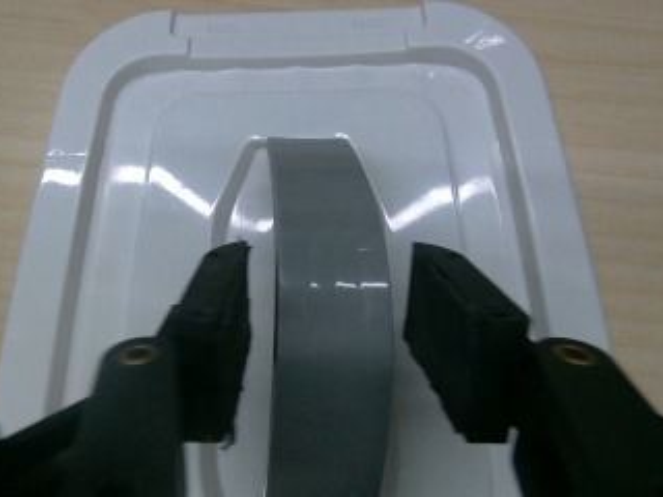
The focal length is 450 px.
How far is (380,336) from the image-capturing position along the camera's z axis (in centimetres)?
9.3

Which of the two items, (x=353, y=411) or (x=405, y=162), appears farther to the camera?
(x=405, y=162)

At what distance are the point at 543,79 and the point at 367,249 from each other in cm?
10.7

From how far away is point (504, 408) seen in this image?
0.247ft

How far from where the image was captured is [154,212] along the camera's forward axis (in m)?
0.145

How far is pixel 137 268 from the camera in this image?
0.456 feet

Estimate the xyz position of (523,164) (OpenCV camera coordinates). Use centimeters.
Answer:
(6.2, -2.7, 15.1)

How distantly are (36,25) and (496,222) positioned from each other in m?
0.194

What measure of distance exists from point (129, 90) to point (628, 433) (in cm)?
17.1

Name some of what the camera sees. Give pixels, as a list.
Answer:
- white lid (309, 133)

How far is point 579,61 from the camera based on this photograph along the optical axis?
176 mm

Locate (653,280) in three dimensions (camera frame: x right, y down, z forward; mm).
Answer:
(99, 10, 148)

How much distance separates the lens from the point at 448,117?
0.160 m

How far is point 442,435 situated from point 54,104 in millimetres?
177

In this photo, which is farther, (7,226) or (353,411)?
(7,226)

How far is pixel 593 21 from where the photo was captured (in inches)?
7.21

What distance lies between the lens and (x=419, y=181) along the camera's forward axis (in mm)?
153

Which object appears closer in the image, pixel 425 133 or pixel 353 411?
pixel 353 411
